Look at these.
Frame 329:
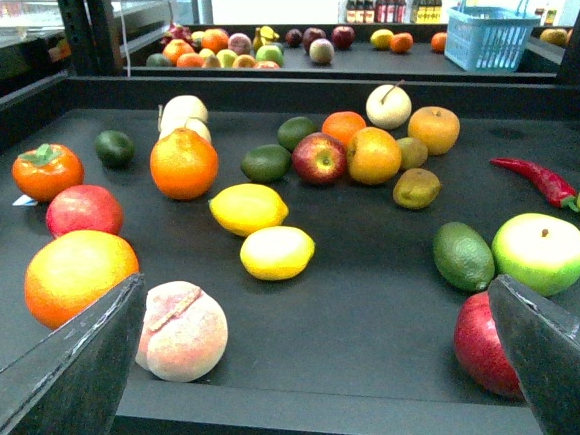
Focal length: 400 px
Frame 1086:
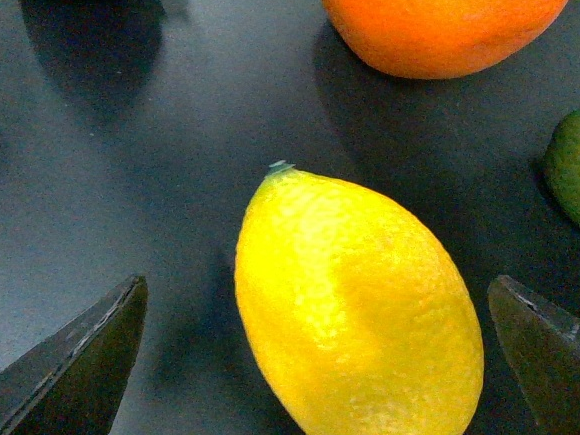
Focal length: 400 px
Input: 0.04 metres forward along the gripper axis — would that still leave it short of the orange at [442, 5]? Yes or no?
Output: Yes
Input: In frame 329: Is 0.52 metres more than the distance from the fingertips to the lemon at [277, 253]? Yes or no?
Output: Yes
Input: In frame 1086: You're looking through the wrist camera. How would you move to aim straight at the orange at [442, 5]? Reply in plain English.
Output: Move the gripper 0.041 metres right and 0.061 metres up.
